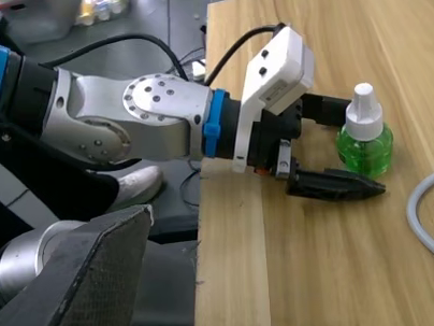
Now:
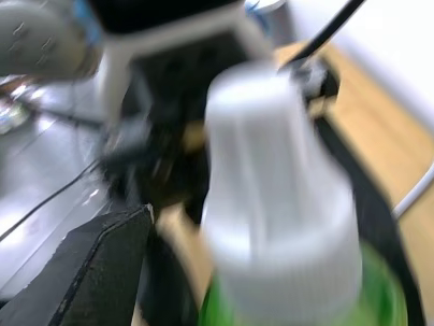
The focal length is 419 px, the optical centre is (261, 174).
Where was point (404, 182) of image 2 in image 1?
out of view
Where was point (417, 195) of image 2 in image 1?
out of view
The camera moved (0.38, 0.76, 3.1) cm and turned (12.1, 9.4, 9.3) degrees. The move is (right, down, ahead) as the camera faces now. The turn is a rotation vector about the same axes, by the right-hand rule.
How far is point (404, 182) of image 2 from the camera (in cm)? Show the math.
Same point in image 1: out of view, so can't triangulate
Estimated depth ≈ 38.5 cm
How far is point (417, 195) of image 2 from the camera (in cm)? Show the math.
Same point in image 1: out of view, so can't triangulate
Estimated depth ≈ 36.9 cm
